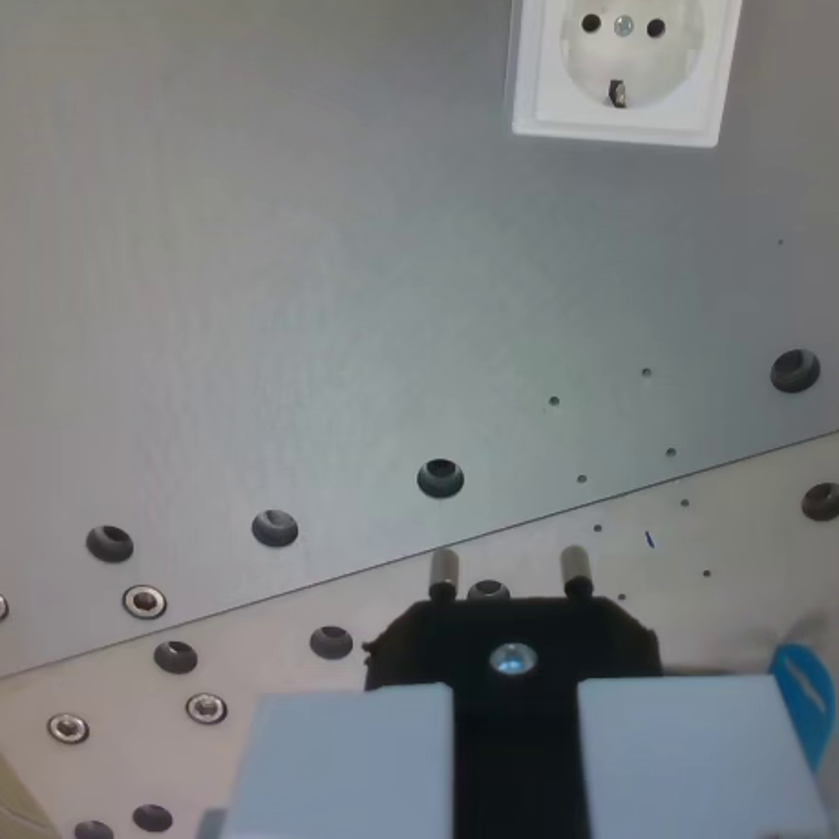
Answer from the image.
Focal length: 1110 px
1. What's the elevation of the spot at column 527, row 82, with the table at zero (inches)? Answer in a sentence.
The spot at column 527, row 82 is 1.9 inches above the table.
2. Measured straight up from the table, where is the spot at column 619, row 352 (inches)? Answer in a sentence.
The spot at column 619, row 352 is 0.0 inches above the table.
